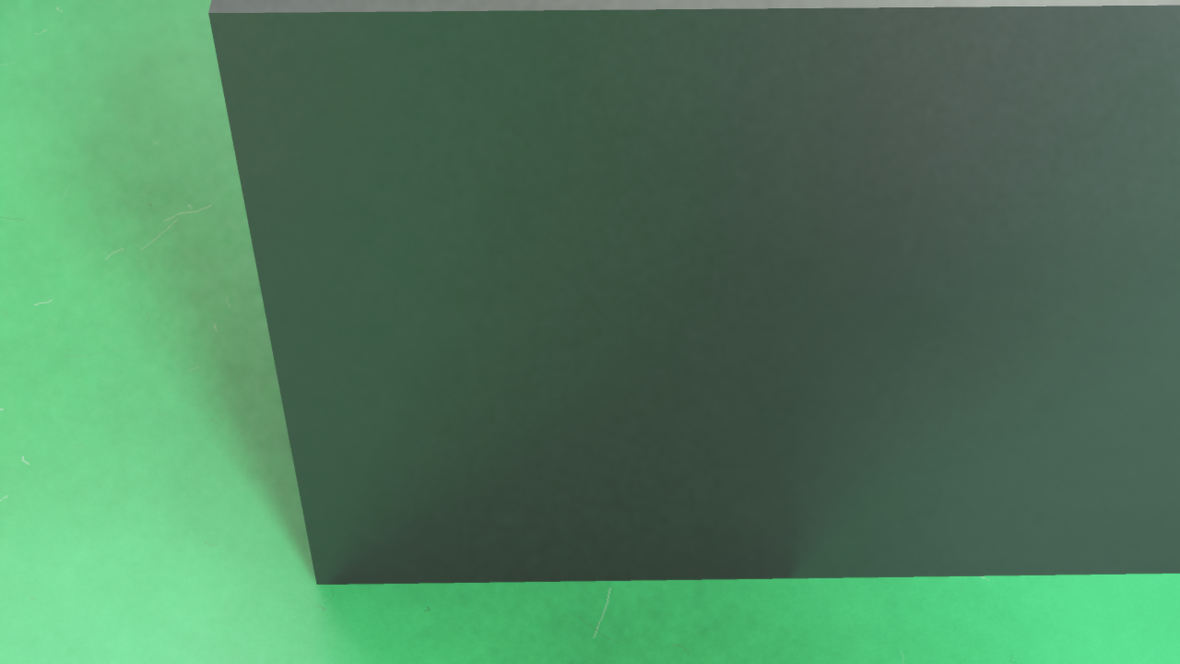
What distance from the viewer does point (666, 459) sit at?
39.2 centimetres

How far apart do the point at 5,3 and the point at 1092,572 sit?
404mm

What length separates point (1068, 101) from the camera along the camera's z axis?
319 millimetres

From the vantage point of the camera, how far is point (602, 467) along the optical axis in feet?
1.290

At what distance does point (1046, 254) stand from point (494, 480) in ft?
0.439

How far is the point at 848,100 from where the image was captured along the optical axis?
0.318m

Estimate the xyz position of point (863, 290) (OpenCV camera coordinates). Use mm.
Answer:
(56, -9, 354)

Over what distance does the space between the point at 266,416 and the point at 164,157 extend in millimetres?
116

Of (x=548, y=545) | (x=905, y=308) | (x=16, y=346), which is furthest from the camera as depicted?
(x=16, y=346)

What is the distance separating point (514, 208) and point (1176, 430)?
0.532 feet

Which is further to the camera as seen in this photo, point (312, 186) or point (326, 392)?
point (326, 392)

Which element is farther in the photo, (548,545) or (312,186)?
(548,545)

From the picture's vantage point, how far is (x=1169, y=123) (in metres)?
0.323

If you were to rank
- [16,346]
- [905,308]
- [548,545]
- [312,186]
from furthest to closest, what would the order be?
1. [16,346]
2. [548,545]
3. [905,308]
4. [312,186]

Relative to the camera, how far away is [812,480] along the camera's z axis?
39.8 cm

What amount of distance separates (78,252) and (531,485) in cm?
18.4

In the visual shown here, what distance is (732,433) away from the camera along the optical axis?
386 millimetres

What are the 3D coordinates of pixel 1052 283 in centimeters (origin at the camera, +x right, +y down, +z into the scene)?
(9.5, -1.0, 35.3)

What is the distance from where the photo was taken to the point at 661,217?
13.31 inches

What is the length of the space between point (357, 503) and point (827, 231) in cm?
13.2

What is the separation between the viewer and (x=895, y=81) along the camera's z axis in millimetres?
315

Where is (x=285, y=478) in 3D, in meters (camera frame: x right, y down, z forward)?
(-0.079, 0.038, 0.447)
